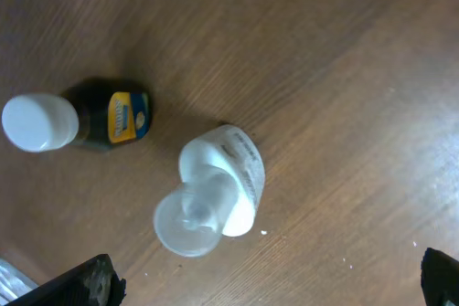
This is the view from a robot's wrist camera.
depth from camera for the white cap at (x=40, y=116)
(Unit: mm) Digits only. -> 150
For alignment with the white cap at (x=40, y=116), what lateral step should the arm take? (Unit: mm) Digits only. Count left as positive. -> 111
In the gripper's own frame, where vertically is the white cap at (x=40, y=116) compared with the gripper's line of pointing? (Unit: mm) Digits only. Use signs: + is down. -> -30
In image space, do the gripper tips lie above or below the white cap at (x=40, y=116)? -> below
